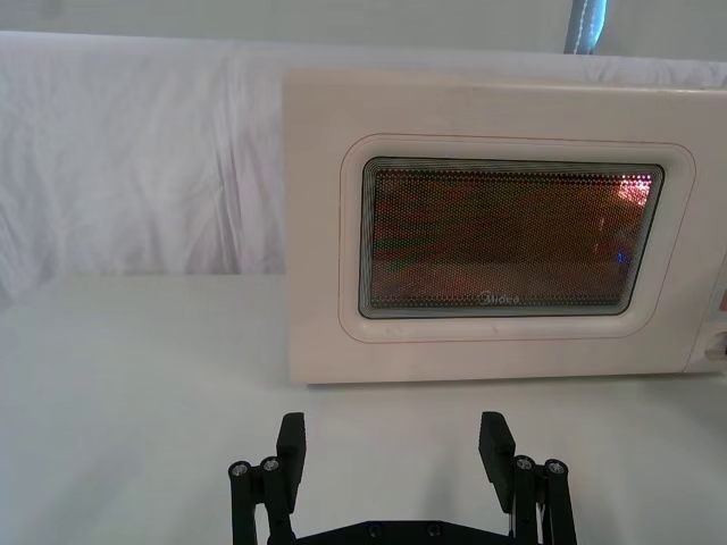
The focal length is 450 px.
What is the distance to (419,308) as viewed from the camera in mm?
358

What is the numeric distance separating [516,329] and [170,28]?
0.799 m

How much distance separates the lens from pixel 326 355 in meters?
0.359

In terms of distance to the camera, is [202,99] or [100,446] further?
[202,99]

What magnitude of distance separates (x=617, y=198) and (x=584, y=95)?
85 millimetres

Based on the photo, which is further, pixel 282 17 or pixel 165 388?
pixel 282 17

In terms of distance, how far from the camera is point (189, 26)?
79.9cm

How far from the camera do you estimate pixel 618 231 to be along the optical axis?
0.351 meters

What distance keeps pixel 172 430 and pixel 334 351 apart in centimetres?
13.9

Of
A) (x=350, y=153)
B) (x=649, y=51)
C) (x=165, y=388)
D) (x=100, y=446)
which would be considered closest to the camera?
(x=350, y=153)

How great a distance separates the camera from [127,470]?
1.012ft

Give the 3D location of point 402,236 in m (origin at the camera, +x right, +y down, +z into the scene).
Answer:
(0.026, -0.027, 0.332)

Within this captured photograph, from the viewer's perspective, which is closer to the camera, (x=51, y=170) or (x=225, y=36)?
(x=51, y=170)

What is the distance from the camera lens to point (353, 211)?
0.314 metres

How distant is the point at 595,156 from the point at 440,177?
0.370 feet

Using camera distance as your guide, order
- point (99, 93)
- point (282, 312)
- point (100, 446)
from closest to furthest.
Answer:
point (100, 446)
point (282, 312)
point (99, 93)

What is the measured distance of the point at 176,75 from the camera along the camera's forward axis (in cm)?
59.1

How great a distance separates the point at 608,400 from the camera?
38.2cm

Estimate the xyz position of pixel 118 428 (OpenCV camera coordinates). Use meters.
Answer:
(-0.193, 0.121, 0.346)

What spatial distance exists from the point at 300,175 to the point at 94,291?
1.357ft

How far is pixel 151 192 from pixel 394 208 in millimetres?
459

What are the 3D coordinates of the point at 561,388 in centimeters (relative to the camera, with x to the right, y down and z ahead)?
(17.1, 10.1, 39.3)

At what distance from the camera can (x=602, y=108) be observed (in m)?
0.305
